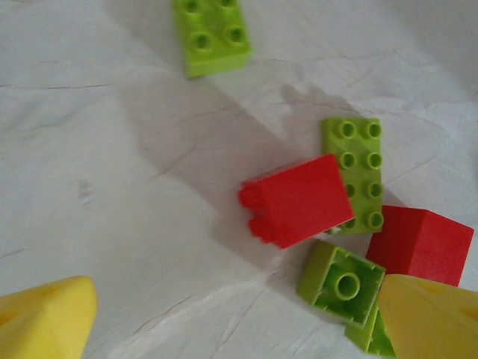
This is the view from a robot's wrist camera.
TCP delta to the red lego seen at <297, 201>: Right by 3 cm, up by 1 cm and forward by 4 cm.
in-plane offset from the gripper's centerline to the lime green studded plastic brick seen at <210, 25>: Left by 1 cm and up by 8 cm.
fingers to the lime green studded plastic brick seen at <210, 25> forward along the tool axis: 8 cm.
